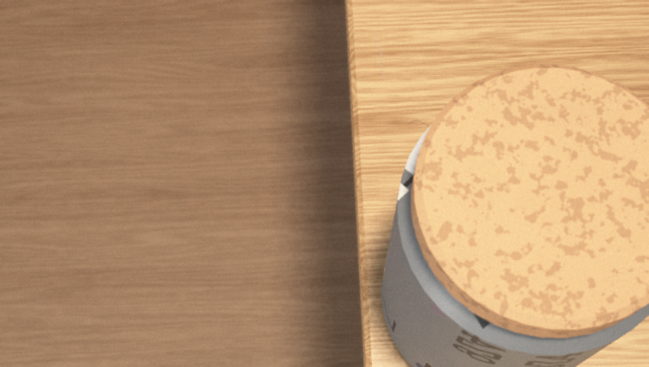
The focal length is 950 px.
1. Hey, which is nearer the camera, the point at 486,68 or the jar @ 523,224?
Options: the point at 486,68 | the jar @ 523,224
the jar @ 523,224
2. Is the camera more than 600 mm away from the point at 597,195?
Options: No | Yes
No
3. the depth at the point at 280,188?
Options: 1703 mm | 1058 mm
1058 mm
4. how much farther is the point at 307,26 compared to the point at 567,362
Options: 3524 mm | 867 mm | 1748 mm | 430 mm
867 mm
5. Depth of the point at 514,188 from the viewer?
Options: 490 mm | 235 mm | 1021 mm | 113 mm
235 mm
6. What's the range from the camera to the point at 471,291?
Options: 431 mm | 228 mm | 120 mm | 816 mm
228 mm
